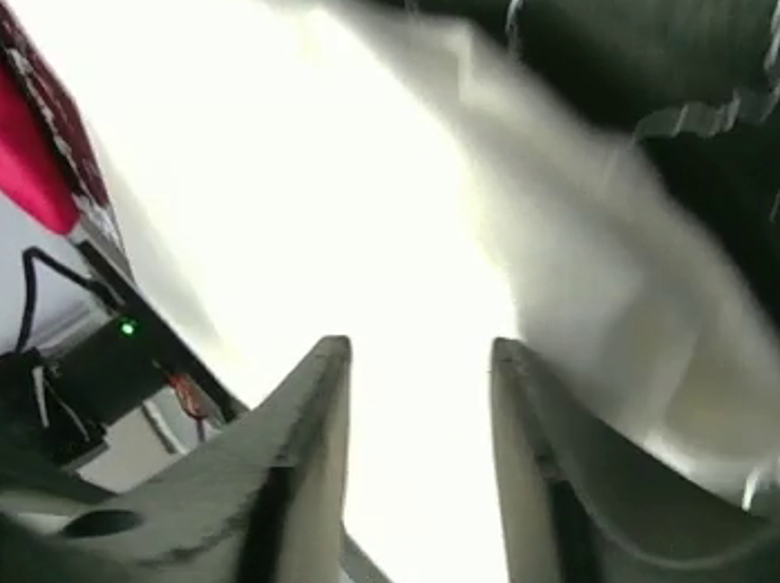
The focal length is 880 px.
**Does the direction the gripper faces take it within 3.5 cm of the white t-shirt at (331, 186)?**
yes

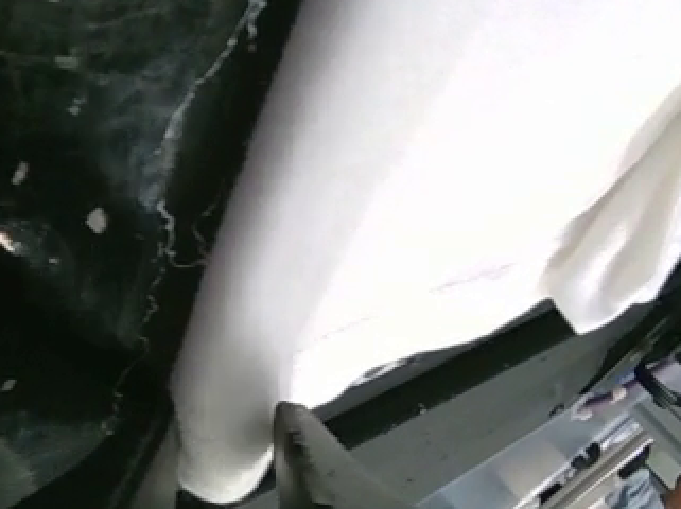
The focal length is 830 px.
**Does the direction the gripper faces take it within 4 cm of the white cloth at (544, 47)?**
no

